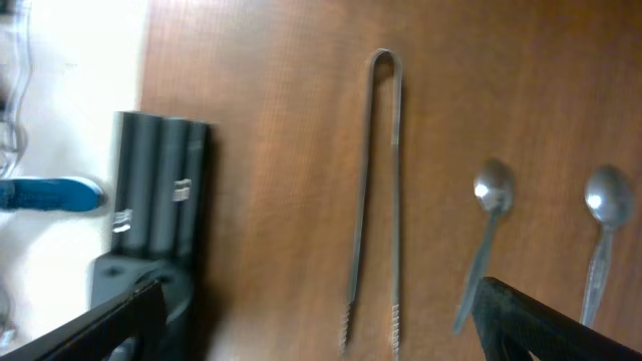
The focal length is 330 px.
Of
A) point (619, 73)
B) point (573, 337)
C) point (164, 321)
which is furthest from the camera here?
point (619, 73)

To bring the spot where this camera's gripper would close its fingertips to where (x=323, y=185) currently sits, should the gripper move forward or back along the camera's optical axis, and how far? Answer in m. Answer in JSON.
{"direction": "forward", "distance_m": 0.149}

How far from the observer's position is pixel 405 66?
23.7 centimetres

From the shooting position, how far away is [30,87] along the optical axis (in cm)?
24.0

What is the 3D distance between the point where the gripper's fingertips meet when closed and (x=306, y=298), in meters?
0.17

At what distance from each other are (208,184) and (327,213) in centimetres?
9.2

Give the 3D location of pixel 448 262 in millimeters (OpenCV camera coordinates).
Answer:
(97, 62, 248)

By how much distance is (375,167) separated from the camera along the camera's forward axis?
0.797 feet

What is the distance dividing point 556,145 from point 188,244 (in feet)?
0.91

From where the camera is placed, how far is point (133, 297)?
8.1 centimetres

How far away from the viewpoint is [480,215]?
24.5 cm

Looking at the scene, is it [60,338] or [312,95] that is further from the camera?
[312,95]

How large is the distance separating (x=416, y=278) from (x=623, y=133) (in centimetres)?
18.7

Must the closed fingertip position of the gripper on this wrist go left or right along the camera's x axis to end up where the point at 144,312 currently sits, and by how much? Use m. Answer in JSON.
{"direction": "left", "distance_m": 0.046}

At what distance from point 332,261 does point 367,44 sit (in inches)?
6.41

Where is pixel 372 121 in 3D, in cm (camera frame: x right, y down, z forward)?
(3.7, -4.4, 24.0)

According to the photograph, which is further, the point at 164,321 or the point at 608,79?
the point at 608,79

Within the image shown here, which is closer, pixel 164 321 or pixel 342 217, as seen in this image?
pixel 164 321

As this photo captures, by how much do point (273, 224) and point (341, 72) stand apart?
12.3 centimetres

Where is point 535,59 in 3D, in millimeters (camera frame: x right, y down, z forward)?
(156, -89, 236)

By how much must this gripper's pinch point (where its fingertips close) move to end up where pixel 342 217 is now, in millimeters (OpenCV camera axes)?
(16, -7, 151)

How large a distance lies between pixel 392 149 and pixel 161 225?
0.17 metres

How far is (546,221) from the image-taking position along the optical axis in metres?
0.24

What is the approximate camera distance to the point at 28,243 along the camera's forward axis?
248 millimetres

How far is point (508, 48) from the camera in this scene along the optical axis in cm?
23.6

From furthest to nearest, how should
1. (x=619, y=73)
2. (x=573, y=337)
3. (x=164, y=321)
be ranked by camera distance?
(x=619, y=73) > (x=164, y=321) > (x=573, y=337)

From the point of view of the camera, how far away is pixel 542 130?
0.788 ft
